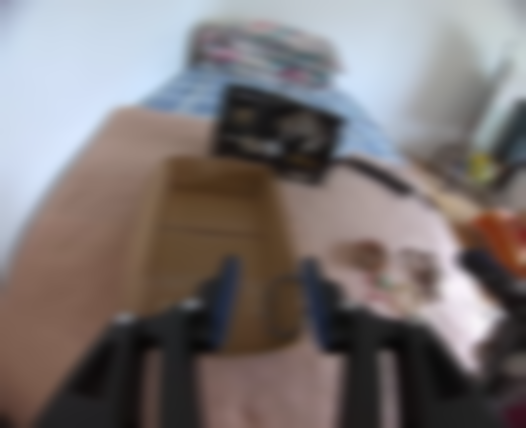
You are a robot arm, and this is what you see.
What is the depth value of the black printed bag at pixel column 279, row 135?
Somewhere near 39.6 cm.
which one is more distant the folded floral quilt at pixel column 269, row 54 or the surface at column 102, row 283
The folded floral quilt at pixel column 269, row 54, I'd say.
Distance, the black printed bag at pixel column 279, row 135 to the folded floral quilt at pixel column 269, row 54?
Roughly 79.4 cm in a straight line.
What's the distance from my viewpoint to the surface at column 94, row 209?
27.2 cm or so.
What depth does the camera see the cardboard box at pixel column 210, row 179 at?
Around 34.2 cm.
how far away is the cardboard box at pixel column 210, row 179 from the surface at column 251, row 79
The distance is about 85.6 cm.
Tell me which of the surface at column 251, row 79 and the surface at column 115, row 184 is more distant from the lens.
That would be the surface at column 251, row 79.
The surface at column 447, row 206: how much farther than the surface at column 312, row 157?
Close to 94.4 cm.
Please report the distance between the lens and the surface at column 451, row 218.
Somewhere near 126.2 cm.
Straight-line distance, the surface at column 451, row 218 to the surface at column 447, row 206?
roughly 13.6 cm
